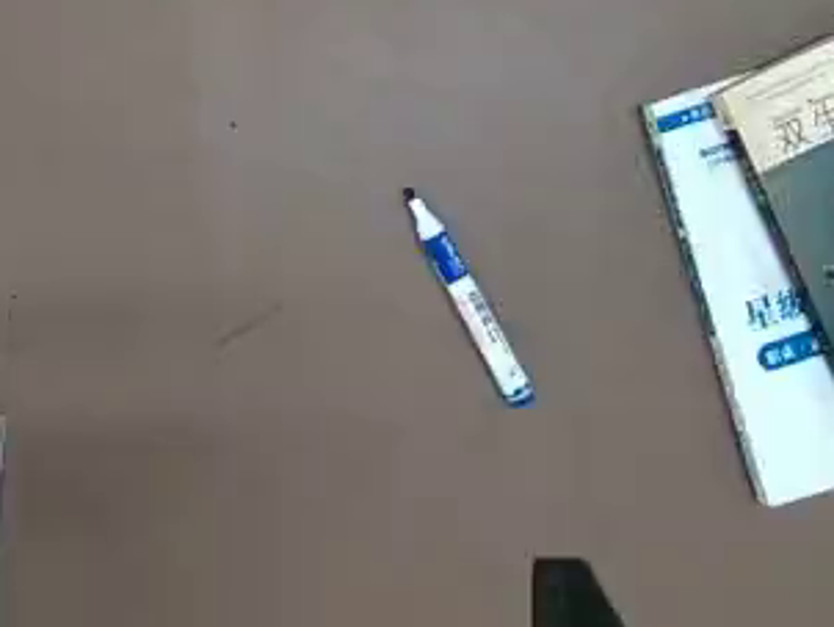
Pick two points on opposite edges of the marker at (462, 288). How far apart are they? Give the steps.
Physical size ≈ 13.8 cm
Opposite edges: (409, 187), (524, 405)
Size in the image = √((524 − 409)² + (405 − 187)²) = 246 px
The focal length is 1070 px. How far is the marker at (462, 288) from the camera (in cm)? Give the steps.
Depth = focal length × physical size ÷ size in the image = 1070 × 13.8 ÷ 246 = 60.0 cm
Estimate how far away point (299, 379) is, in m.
0.605
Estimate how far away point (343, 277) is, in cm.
60.5
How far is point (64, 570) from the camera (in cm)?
60.3
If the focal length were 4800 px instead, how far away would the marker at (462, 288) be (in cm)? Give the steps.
Depth = focal length × physical size ÷ size in the image = 4800 × 13.8 ÷ 246 = 269.3 cm
